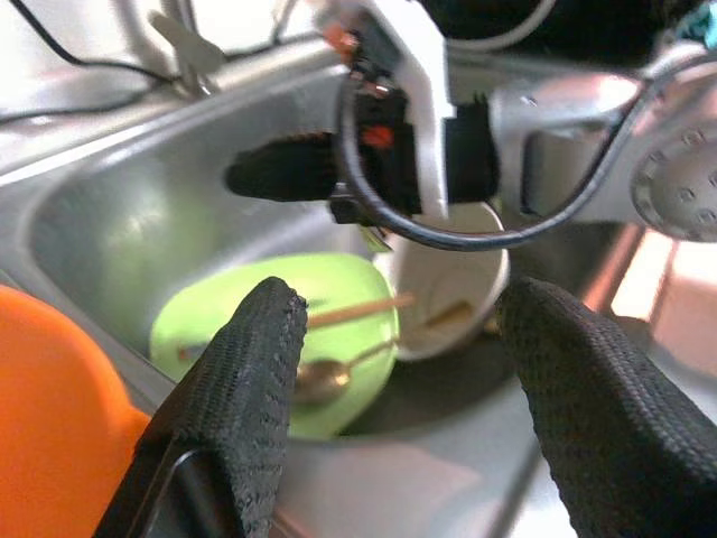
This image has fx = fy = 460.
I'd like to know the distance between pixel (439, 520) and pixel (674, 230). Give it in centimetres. approx. 16.2 centimetres
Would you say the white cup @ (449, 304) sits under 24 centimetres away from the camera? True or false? false
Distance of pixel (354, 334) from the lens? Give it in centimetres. approx. 42.3 centimetres
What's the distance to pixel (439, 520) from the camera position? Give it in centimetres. approx. 15.1 centimetres
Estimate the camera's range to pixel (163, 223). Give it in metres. approx. 0.415 metres
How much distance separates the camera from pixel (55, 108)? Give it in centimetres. approx. 40.7 centimetres
